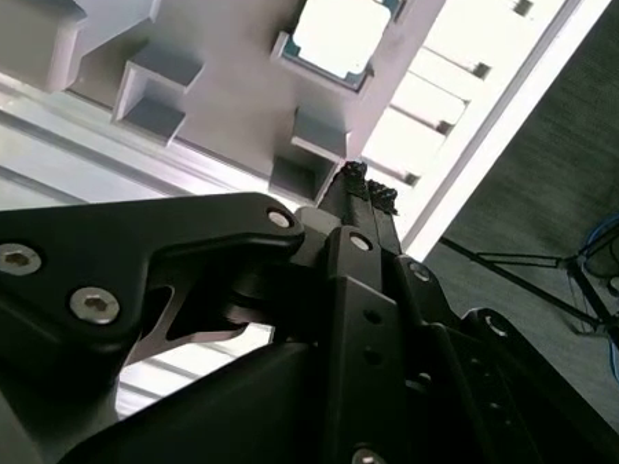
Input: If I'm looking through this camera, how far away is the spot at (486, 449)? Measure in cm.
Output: 7.4 centimetres
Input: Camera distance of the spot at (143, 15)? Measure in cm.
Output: 29.1 centimetres
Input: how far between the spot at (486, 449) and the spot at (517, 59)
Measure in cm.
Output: 29.2 centimetres
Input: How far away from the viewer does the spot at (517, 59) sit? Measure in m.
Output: 0.317 metres
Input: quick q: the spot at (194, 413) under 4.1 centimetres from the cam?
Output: Nope
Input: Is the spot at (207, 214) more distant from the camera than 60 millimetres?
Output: Yep
